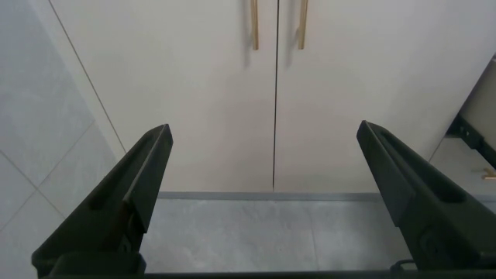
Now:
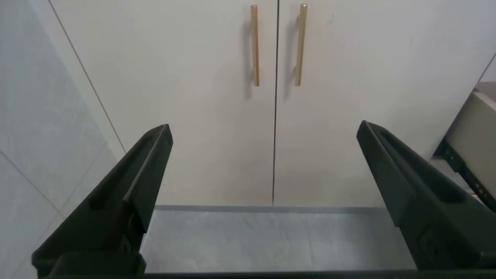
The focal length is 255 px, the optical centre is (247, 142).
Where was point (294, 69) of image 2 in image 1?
[297, 31]
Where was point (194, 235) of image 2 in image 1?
[191, 223]
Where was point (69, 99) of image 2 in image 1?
[51, 67]
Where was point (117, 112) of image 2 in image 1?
[105, 85]
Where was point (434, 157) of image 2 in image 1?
[447, 136]
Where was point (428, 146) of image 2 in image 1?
[440, 126]
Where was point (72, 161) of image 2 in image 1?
[55, 136]
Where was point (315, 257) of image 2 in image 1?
[318, 247]
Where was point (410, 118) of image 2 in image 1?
[422, 90]
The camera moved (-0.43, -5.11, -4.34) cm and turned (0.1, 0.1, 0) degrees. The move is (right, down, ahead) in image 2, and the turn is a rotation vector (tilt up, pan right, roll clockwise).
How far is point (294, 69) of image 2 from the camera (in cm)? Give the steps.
Match in image 1: (297, 31)
Lens distortion: small
With the camera's turn undone = (297, 31) rotated by (-0.1, -0.1, 0) degrees = (297, 32)
Disparity in y = 32 - 69 = -37 px
Pixels from centre = 32 - 142 = -110 px
Depth = (focal length · move down - pixels from centre · move ahead) / disparity = (255 · (-5.11) - (-110) · (-4.34)) / (-37) = (-1303.05 - 477.4) / (-37) = -1780.45 / (-37) = 48.1 cm
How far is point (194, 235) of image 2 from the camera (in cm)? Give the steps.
Match in image 1: (191, 223)
Lens distortion: small
With the camera's turn undone = (191, 223) rotated by (-0.1, -0.1, 0) degrees = (191, 224)
Disparity in y = 224 - 235 = -11 px
Pixels from centre = 224 - 142 = 82 px
Depth = (focal length · move down - pixels from centre · move ahead) / disparity = (255 · (-5.11) - 82 · (-4.34)) / (-11) = (-1303.05 - (-355.88)) / (-11) = -947.17 / (-11) = 86.1 cm
